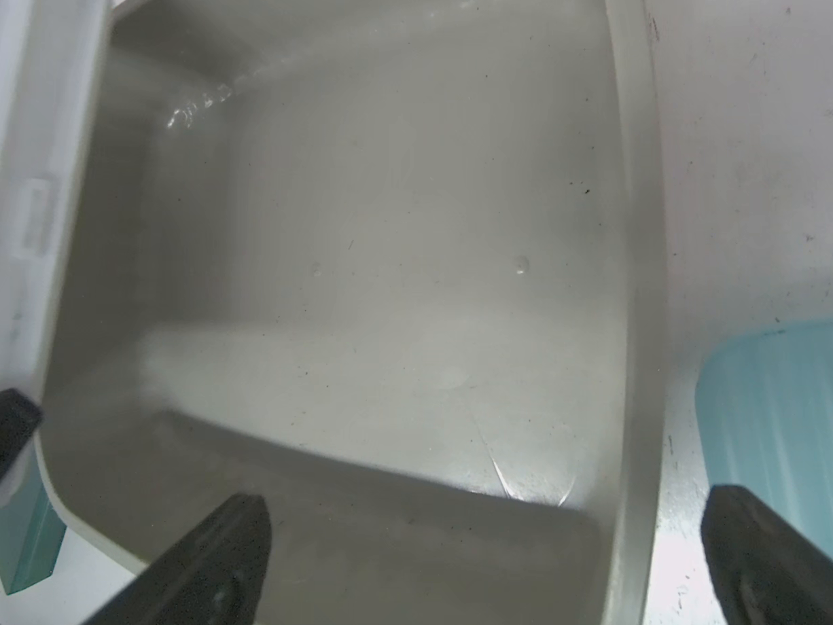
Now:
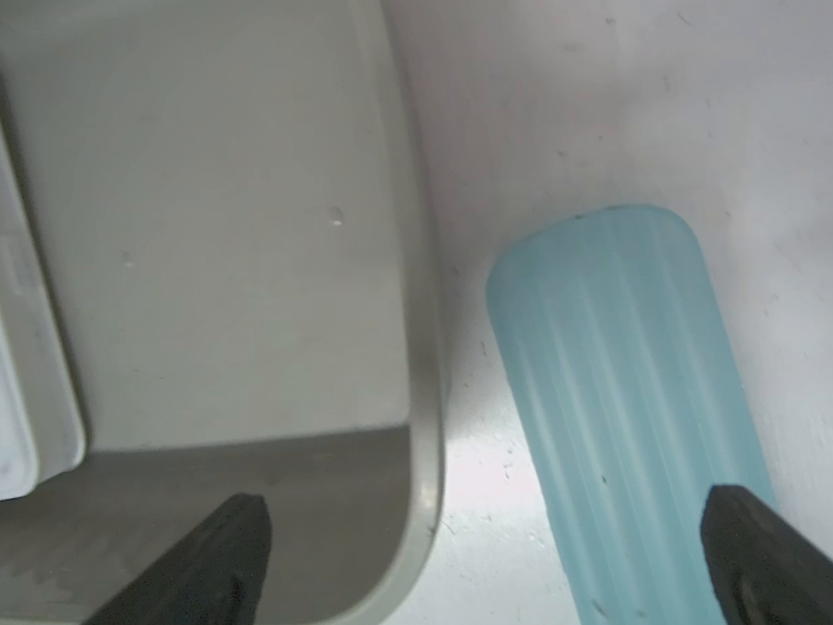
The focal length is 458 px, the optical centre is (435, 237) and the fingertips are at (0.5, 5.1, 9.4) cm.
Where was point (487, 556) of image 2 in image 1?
out of view
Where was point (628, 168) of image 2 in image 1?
out of view
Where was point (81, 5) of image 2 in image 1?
[319, 42]
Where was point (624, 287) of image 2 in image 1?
out of view
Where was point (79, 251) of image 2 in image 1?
[275, 253]
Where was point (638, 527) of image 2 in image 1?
out of view
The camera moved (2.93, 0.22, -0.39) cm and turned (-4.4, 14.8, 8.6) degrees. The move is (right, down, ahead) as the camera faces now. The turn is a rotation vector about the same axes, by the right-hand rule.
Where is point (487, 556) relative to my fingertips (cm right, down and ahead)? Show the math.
Match in image 1: out of view, so can't triangulate
Depth ≈ 19.2 cm
Right of the camera ≈ 2.2 cm
Down from the camera ≈ 12.5 cm
Offset = (right, down, depth) - fingertips = (2.2, 12.5, 19.2) - (0.5, 5.1, 9.4) = (1.7, 7.4, 9.8) cm
Between the fingers? no
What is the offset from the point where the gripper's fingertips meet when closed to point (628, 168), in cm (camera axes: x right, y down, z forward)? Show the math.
Match in image 1: out of view, so can't triangulate
Depth ≈ 16.7 cm
Right of the camera = (x - centre x) × depth / focal length = (628 - 435) × 16.7 / 458 = 7.0 cm
Down from the camera = (y - centre y) × depth / focal length = (168 - 237) × 16.7 / 458 = -2.5 cm
Offset = (right, down, depth) - fingertips = (7.0, -2.5, 16.7) - (0.5, 5.1, 9.4) = (6.5, -7.6, 7.3) cm
Between the fingers? no
